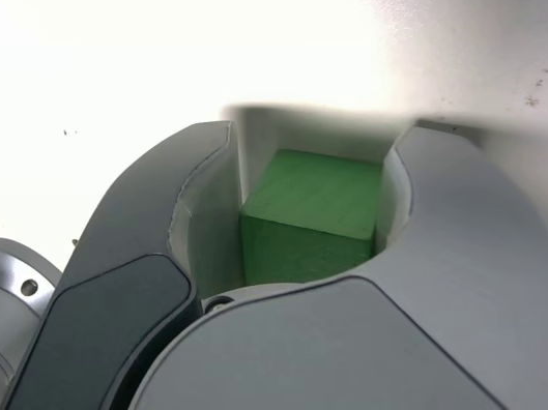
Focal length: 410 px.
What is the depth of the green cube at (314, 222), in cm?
11.6
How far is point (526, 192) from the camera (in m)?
0.125
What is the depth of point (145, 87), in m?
0.165
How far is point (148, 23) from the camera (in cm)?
14.8
